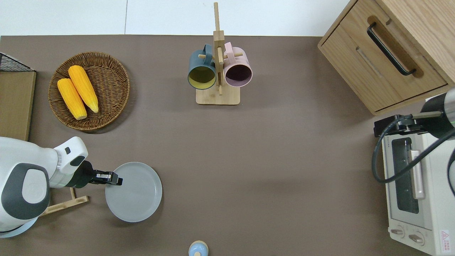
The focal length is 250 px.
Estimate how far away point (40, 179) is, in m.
0.497
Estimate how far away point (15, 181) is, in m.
0.459
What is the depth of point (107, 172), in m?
0.710
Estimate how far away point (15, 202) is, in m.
0.447
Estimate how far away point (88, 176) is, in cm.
64.0
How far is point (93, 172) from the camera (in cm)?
65.1
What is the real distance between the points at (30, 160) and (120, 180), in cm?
26.8
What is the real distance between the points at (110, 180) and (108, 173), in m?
0.021
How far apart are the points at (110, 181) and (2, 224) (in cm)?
24.1
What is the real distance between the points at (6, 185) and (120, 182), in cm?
31.3
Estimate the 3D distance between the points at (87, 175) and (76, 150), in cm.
8.7
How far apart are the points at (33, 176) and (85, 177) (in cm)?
15.0
